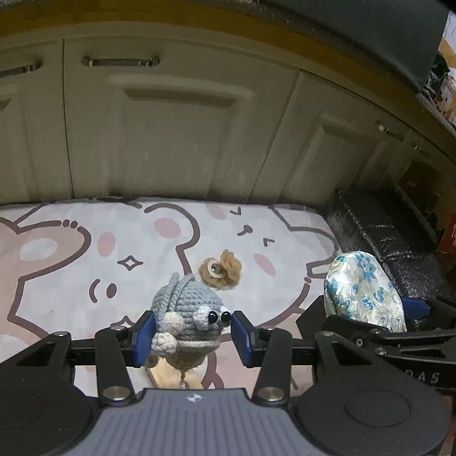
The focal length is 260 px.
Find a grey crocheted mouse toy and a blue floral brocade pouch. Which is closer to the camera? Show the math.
Grey crocheted mouse toy: at (186, 315), depth ≈ 14.0 cm
Blue floral brocade pouch: at (361, 289), depth ≈ 17.1 cm
Compare the depths: 14.0 < 17.1
Closer to the camera: grey crocheted mouse toy
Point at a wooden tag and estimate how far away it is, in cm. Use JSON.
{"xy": [175, 377], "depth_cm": 25.9}
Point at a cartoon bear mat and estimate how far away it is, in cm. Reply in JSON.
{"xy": [61, 253], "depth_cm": 36.4}
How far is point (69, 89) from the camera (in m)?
0.286
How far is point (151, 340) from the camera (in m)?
0.128
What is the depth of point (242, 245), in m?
0.444
